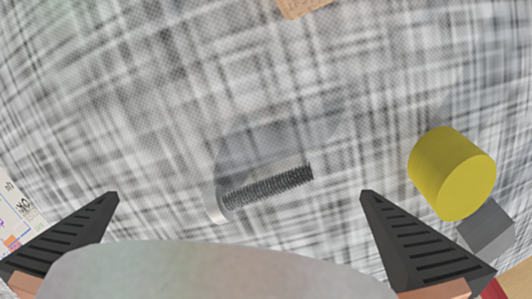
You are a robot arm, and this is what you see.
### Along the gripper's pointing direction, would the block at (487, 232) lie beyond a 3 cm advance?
No.

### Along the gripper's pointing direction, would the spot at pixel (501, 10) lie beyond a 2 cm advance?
Yes.

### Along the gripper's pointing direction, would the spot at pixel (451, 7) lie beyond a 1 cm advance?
Yes.

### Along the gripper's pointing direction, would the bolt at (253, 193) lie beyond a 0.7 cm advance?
Yes.

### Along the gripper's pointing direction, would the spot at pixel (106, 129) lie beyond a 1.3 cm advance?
Yes.

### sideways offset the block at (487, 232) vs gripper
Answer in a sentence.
Lining my fingers up with the block at (487, 232) takes a sideways move of 0.164 m right.

